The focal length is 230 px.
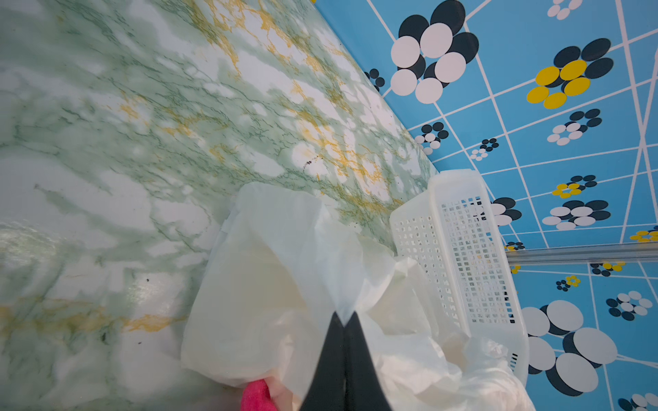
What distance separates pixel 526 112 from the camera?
1.542 feet

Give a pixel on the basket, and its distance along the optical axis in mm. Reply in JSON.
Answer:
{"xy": [462, 249], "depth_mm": 518}

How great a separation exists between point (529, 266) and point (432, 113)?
64.8 centimetres

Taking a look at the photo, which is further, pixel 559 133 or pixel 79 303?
pixel 559 133

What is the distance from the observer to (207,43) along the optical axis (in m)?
0.25

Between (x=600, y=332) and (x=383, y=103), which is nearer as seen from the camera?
(x=383, y=103)

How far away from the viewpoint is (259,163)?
26.4cm

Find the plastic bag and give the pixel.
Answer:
[270,284]

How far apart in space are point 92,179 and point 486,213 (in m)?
0.58

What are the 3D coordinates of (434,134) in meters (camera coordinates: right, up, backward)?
(0.224, 0.129, -0.567)

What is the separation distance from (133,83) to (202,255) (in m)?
0.15

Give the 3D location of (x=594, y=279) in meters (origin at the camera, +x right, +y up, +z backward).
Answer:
(0.724, -0.243, -0.665)

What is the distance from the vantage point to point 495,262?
19.05 inches

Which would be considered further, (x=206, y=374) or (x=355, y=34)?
(x=355, y=34)

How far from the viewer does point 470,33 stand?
40.0 centimetres

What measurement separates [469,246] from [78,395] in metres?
0.57

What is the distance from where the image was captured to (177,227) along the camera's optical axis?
198 mm

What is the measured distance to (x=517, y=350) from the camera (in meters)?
0.44

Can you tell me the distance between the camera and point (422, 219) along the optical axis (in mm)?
339
